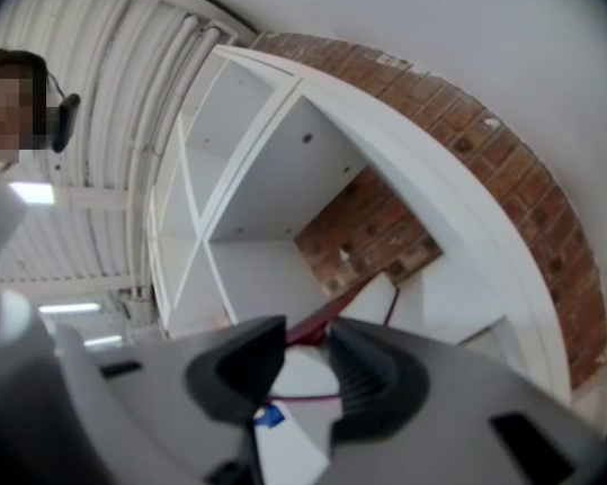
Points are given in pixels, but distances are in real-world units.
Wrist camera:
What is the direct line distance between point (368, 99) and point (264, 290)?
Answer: approx. 275 millimetres
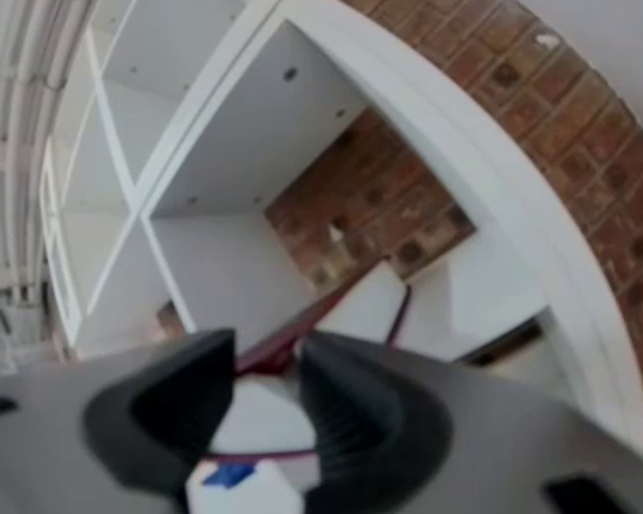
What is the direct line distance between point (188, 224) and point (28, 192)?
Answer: approx. 1950 millimetres
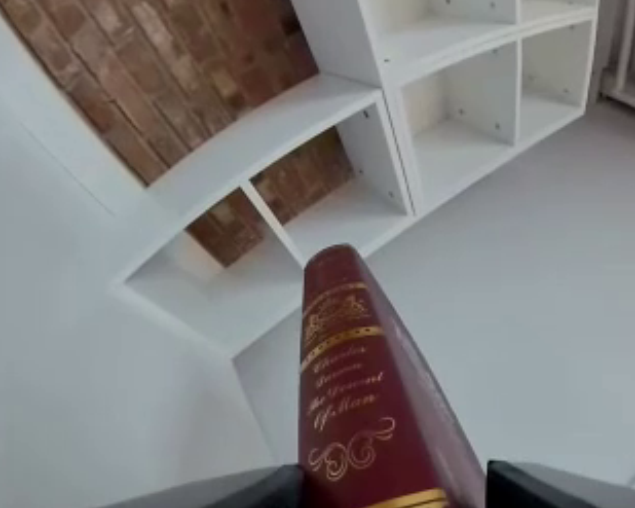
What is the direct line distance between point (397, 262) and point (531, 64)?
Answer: approx. 706 millimetres
